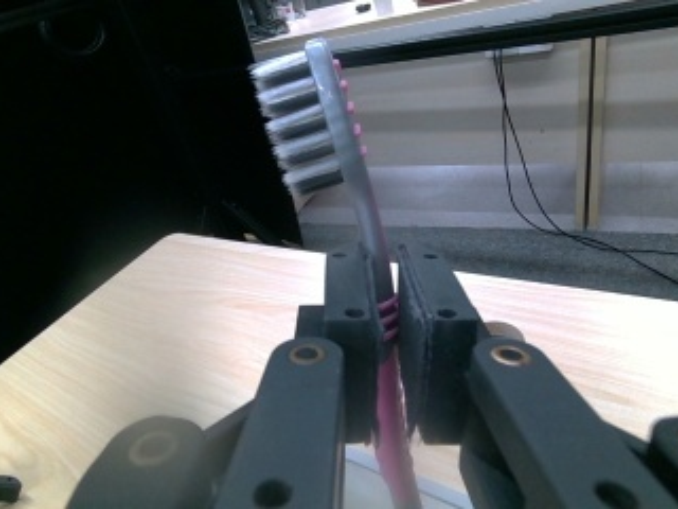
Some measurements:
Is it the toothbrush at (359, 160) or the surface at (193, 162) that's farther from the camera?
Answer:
The surface at (193, 162)
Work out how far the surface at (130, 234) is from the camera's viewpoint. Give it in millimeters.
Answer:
1562 millimeters
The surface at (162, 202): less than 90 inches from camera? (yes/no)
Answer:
Yes
